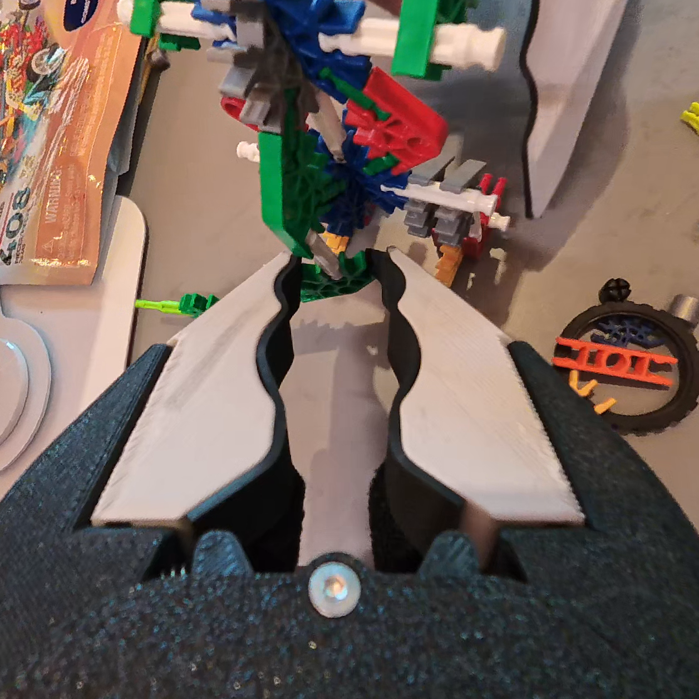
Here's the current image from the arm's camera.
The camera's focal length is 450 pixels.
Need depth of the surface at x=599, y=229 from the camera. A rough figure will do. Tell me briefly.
Somewhere near 17 cm.
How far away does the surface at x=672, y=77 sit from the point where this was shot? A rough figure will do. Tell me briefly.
Estimated at 17 cm.
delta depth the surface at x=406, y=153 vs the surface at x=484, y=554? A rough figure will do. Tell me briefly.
Estimated 3 cm.
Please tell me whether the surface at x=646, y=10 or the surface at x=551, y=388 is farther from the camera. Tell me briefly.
The surface at x=646, y=10 is the more distant one.
